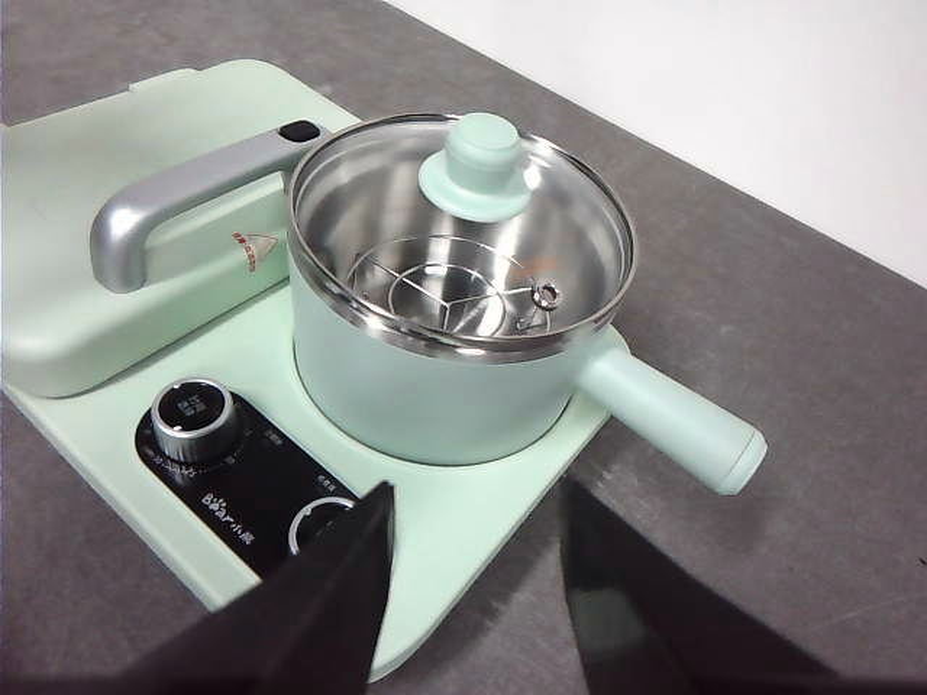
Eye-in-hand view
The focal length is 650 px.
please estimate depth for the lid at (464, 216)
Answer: It's about 0.270 m away.
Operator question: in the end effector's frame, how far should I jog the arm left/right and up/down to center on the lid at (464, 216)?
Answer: It's 0.005 m to the left and 0.024 m up.
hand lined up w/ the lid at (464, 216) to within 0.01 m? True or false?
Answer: False
